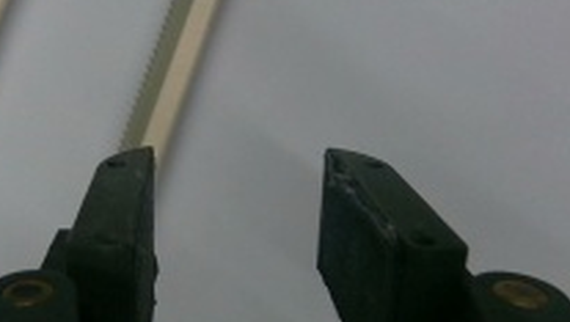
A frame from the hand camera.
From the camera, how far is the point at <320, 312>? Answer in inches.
7
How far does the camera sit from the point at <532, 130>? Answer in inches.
7
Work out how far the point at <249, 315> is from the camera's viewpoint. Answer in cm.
17
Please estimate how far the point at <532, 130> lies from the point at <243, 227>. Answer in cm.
9
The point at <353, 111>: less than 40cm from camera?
Yes
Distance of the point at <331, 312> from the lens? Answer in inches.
7
